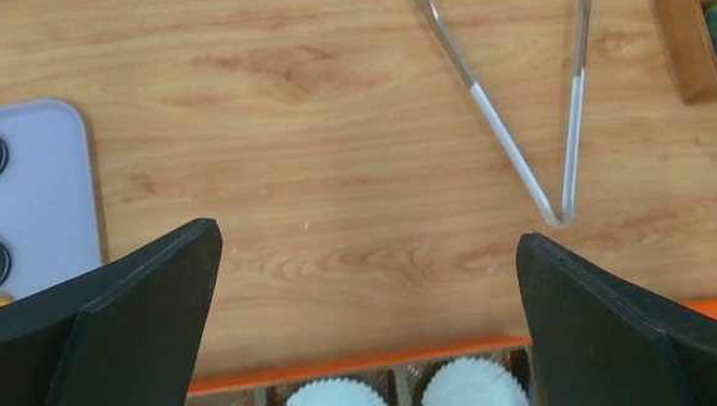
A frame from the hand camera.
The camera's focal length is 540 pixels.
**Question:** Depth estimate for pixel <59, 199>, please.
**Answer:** 0.46 m.

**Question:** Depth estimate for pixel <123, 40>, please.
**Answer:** 0.49 m.

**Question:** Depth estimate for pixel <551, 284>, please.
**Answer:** 0.12 m.

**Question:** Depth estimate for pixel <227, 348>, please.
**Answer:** 0.45 m.

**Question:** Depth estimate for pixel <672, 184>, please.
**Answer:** 0.49 m.

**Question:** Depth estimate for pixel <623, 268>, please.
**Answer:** 0.48 m.

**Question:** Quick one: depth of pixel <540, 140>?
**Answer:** 0.50 m.

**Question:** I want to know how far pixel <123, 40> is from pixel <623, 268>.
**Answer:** 0.50 m.

